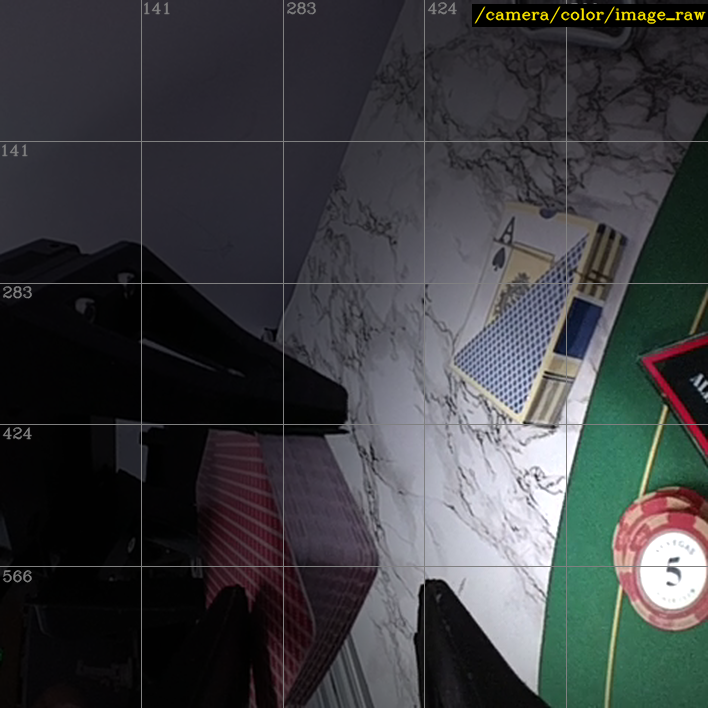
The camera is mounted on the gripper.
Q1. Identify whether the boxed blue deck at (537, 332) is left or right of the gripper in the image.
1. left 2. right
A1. 2

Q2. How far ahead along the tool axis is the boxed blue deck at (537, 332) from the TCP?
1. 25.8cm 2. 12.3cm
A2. 2

